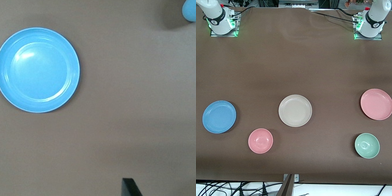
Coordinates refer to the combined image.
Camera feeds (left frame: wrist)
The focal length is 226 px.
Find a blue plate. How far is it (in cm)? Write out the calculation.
Position in the image: (38, 70)
Endpoints: (37, 27), (37, 112)
Size in pixels = 112 - 27 = 85 px
Real size ≈ 19.9 cm
Depth = focal length · real size / size in pixels = 226 · 19.9 / 85 = 52.9 cm
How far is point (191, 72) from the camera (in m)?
0.550
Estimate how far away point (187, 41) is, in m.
0.540
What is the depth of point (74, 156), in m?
0.578
